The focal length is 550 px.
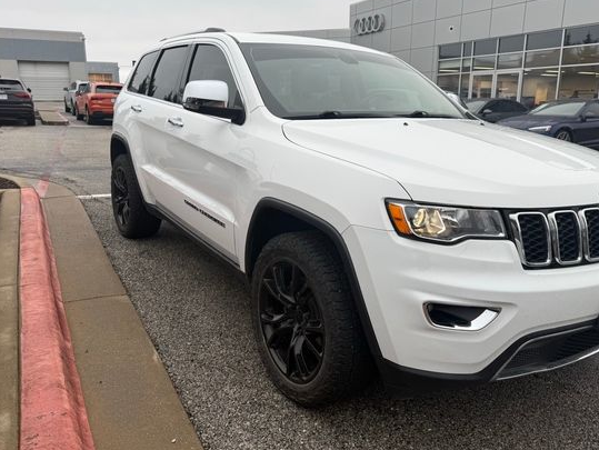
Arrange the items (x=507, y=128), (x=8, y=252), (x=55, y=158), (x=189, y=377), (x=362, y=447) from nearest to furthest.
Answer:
(x=362, y=447)
(x=189, y=377)
(x=507, y=128)
(x=8, y=252)
(x=55, y=158)

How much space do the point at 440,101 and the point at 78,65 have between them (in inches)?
2015

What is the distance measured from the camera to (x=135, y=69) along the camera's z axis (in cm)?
534

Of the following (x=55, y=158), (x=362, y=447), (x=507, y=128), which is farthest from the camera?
(x=55, y=158)

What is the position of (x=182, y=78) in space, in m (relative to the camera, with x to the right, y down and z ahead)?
(-0.88, -1.10, 4.10)

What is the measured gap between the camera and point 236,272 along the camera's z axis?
328 centimetres

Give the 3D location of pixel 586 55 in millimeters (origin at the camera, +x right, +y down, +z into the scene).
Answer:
(9518, -5646, 18177)

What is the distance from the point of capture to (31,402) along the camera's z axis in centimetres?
242

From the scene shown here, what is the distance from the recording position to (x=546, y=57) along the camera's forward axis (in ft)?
64.3

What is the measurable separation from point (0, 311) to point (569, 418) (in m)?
3.21

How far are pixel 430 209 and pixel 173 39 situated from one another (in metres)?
3.37

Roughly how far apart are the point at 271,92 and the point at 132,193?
2.26 m

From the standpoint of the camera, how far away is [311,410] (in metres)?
2.62

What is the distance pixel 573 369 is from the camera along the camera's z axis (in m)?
3.13

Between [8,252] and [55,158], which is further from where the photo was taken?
[55,158]

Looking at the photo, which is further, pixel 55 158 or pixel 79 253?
pixel 55 158

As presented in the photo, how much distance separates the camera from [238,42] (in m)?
3.48

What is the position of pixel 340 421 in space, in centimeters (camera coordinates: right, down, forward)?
(19, 92, 257)

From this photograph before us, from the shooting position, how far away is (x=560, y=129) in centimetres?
1215

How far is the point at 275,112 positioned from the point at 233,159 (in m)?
0.34

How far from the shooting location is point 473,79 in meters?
22.7

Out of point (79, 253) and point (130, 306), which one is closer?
point (130, 306)

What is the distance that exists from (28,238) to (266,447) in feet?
10.8
